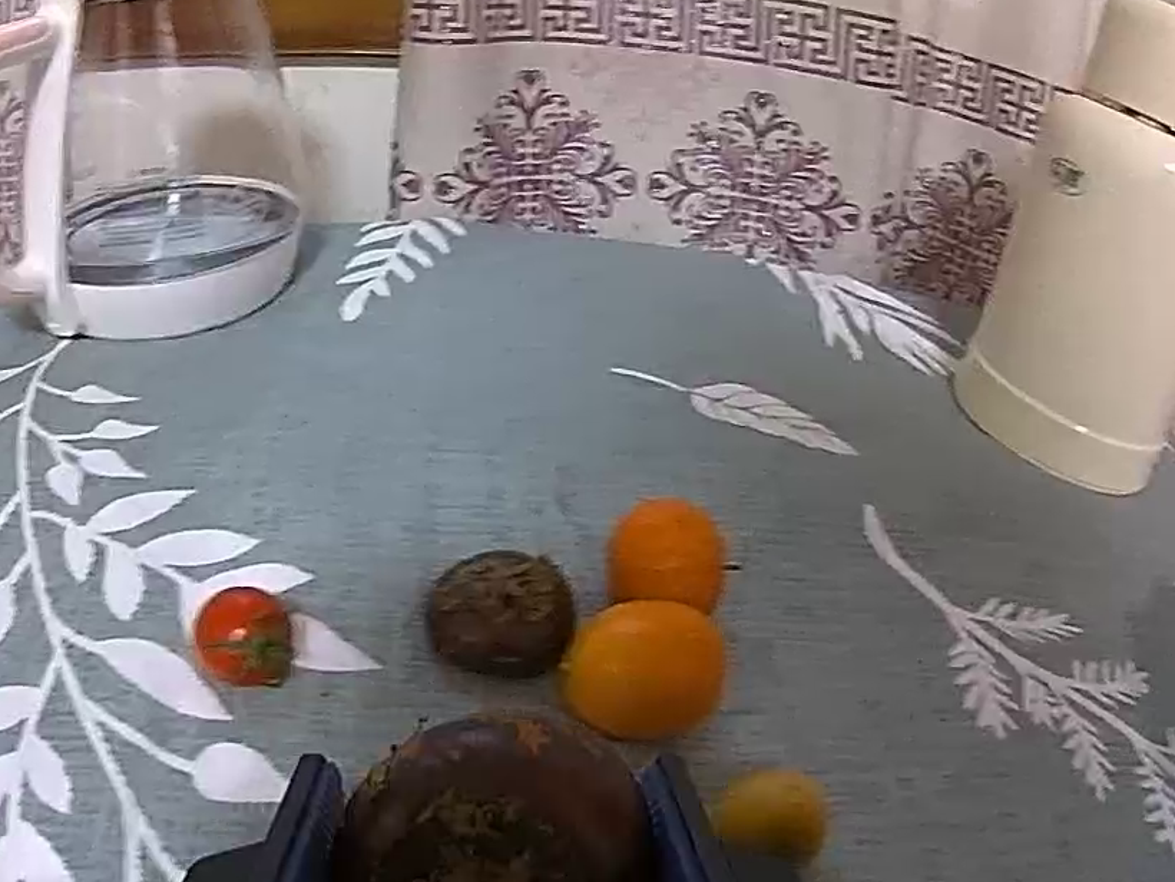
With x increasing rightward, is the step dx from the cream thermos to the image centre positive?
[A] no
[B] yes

A

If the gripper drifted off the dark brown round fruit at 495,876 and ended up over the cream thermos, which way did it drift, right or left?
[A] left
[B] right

B

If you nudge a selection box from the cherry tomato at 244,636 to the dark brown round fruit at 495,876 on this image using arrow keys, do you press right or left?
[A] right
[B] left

A

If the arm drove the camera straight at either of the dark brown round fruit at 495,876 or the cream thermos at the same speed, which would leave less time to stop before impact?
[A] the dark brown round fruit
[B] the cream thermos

A

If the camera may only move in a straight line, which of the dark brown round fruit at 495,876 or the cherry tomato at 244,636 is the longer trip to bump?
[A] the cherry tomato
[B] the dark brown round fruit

A

